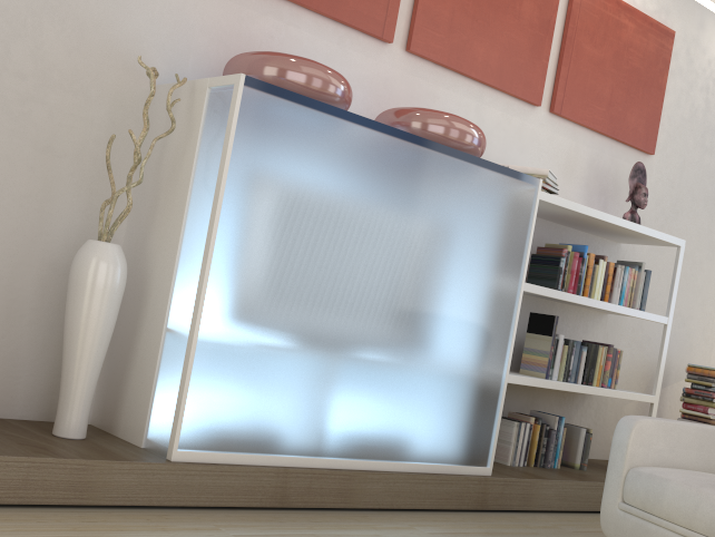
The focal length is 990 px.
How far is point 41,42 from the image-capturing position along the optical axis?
378 cm

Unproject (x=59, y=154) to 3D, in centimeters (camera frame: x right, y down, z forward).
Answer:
(-114, -44, 385)

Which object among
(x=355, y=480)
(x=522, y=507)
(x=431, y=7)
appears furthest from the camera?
(x=431, y=7)

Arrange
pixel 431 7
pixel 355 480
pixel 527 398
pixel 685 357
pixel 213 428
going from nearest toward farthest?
pixel 213 428 < pixel 355 480 < pixel 431 7 < pixel 527 398 < pixel 685 357

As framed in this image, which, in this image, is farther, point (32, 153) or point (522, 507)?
point (522, 507)

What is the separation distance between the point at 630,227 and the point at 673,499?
2.03 meters

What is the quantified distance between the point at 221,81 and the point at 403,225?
954mm

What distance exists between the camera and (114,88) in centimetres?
397

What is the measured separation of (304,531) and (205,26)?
213 cm

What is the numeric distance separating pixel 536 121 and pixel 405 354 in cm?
200

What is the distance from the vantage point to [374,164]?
156 inches

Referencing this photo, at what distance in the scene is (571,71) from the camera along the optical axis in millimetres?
5632

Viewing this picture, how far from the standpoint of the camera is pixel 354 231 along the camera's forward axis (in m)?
3.92

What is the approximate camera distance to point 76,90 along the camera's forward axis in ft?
12.7

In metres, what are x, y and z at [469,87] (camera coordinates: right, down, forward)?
(0.59, -0.95, 5.19)

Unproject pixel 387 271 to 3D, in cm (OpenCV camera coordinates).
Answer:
(12, 1, 403)

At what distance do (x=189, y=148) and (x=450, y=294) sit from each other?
4.22 ft

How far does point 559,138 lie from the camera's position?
5666 millimetres

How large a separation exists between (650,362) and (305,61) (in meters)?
3.61

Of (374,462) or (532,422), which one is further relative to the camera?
(532,422)

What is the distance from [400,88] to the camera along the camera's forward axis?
490 cm

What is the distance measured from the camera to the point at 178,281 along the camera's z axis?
12.0ft

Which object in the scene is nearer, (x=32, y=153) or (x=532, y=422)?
(x=32, y=153)
